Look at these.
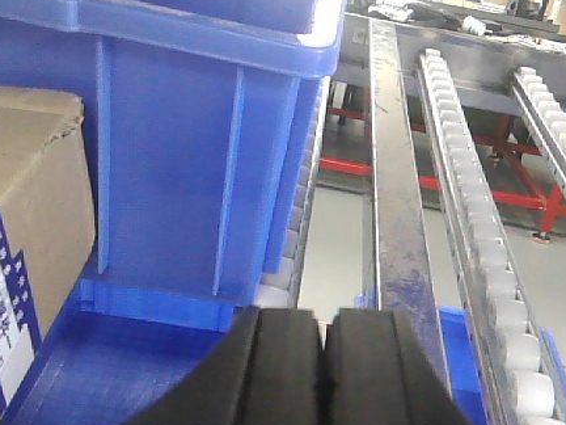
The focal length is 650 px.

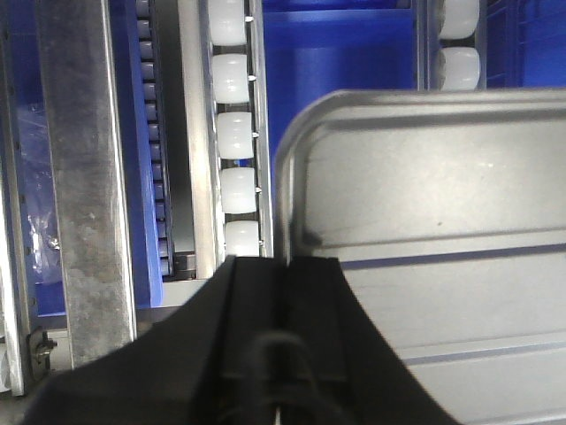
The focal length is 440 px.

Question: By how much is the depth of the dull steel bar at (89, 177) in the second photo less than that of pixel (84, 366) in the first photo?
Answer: 67.0 cm.

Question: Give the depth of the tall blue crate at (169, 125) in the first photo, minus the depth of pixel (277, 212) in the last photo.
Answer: 21.0 cm.

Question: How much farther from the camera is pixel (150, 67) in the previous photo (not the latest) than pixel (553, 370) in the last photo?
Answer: 16.7 cm.

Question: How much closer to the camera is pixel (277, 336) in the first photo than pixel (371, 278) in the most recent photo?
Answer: 2.5 cm.

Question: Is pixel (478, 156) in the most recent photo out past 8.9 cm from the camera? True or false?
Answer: True.

